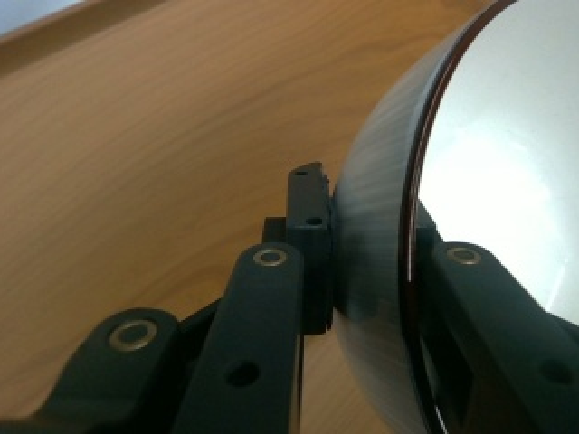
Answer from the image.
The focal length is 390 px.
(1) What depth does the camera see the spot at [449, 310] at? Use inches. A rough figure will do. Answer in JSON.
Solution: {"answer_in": 3}
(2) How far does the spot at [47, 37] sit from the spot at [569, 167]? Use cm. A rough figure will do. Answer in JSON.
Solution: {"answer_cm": 22}
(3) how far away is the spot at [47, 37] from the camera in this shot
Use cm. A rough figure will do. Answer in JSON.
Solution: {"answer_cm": 16}
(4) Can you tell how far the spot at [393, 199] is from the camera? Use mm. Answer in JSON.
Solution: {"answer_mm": 80}
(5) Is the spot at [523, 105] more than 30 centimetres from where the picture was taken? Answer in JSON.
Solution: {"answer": false}
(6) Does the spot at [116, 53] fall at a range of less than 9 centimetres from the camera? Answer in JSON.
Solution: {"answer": false}
